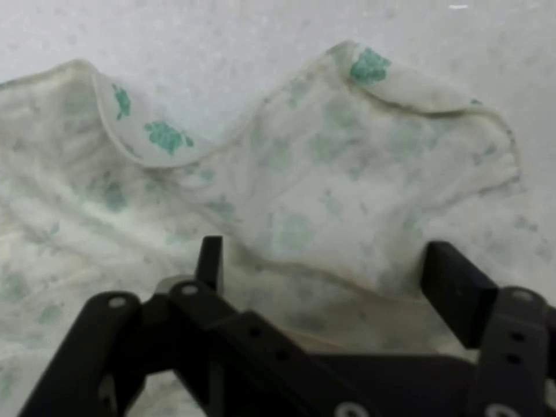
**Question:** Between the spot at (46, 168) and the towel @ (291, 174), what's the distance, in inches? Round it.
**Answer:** ~4 in

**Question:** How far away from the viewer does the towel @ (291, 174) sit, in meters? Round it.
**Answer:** ~0.16 m

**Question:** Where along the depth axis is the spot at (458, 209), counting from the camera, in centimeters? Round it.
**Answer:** ~16 cm

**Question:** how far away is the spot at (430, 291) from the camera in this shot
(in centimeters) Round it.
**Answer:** ~16 cm

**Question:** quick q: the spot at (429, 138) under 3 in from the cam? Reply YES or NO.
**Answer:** NO

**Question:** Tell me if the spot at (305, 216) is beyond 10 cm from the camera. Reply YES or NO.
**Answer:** YES

